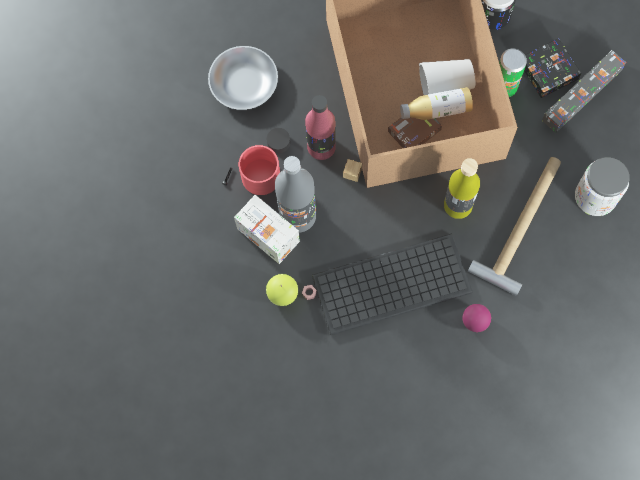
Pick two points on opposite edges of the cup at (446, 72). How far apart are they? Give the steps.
True span ~ 6.3 cm
Edge pixels: (445, 61), (449, 90)
Apparent span = sqrt((449 - 445)**2 + (90 - 61)**2) = 29 px
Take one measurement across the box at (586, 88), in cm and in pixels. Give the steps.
True span ~ 21.6 cm
Edge pixels: (547, 125), (620, 57)
Apparent span = sqrt((620 - 547)**2 + (125 - 57)**2) = 100 px
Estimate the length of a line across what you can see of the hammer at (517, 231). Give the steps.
True span ~ 30.2 cm
Edge pixels: (492, 283), (554, 158)
Apparent span = sqrt((554 - 492)**2 + (283 - 158)**2) = 140 px
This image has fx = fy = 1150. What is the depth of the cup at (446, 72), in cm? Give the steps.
Depth = focal length * true span / apparent span = 1150 * 6.3 / 29 = 249.8 cm
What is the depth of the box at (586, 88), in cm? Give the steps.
Depth = focal length * true span / apparent span = 1150 * 21.6 / 100 = 248.4 cm
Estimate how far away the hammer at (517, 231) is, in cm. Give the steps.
Depth = focal length * true span / apparent span = 1150 * 30.2 / 140 = 248.1 cm
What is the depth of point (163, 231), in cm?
239.6
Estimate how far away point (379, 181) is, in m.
2.395
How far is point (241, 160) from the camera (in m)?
2.367
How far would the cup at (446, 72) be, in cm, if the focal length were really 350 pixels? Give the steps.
Depth = focal length * true span / apparent span = 350 * 6.3 / 29 = 76.0 cm
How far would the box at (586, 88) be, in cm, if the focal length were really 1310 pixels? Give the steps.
Depth = focal length * true span / apparent span = 1310 * 21.6 / 100 = 283.0 cm
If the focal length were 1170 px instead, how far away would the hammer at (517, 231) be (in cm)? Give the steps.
Depth = focal length * true span / apparent span = 1170 * 30.2 / 140 = 252.4 cm
